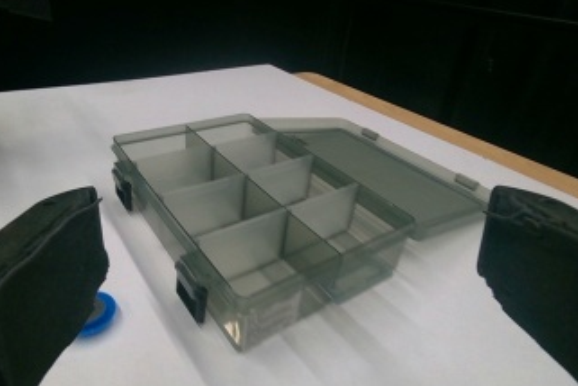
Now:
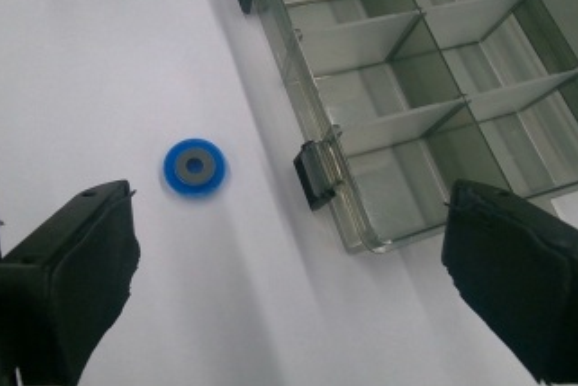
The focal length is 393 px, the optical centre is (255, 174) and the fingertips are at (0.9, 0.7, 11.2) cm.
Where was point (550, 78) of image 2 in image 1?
[340, 190]
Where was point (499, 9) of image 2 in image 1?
[303, 172]
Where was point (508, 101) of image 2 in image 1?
[328, 216]
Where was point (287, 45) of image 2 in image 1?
[159, 214]
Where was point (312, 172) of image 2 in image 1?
[187, 282]
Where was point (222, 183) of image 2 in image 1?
[115, 323]
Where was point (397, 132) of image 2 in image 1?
[253, 250]
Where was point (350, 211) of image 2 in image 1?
[220, 293]
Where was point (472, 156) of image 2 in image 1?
[319, 255]
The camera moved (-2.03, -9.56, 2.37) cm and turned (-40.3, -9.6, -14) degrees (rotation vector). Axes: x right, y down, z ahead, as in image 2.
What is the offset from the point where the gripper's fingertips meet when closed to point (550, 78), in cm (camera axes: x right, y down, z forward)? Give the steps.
Same point in image 1: (340, 190)
Lens distortion: small
With the camera's turn undone = (340, 190) rotated by (40.3, 9.6, 14) degrees = (479, -98)
Parallax in y = -98 - 78 = -176 px
Pixels from centre = -98 - 174 = -272 px
Depth = (focal length * move down - pixels from centre * move ahead) / parallax = (393 * (-9.56) - (-272) * 2.37) / (-176) = (-3757.08 - (-644.64)) / (-176) = -3112.44 / (-176) = 17.7 cm
Right of the camera = (x - centre x) * depth / focal length = (550 - 255) * 17.7 / 393 = 13.3 cm
Down from the camera = (y - centre y) * depth / focal length = (78 - 174) * 17.7 / 393 = -4.3 cm
Offset = (right, down, depth) - fingertips = (13.3, -4.3, 17.7) - (0.9, 0.7, 11.2) = (12.4, -5.0, 6.5) cm
If I closed now, would that point be between the fingertips? no
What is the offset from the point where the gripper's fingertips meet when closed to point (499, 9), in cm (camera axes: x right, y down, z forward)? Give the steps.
Same point in image 1: (303, 172)
Lens distortion: small
With the camera's turn undone = (303, 172) rotated by (40.3, 9.6, 14) degrees = (442, -138)
Parallax in y = -138 - 9 = -147 px
Pixels from centre = -138 - 174 = -312 px
Depth = (focal length * move down - pixels from centre * move ahead) / parallax = (393 * (-9.56) - (-312) * 2.37) / (-147) = (-3757.08 - (-739.44)) / (-147) = -3017.64 / (-147) = 20.5 cm
Right of the camera: about 12.9 cm
Down from the camera: about -8.7 cm
Offset = (right, down, depth) - fingertips = (12.9, -8.7, 20.5) - (0.9, 0.7, 11.2) = (12.0, -9.4, 9.3) cm
If I closed now, would that point be between the fingertips? no
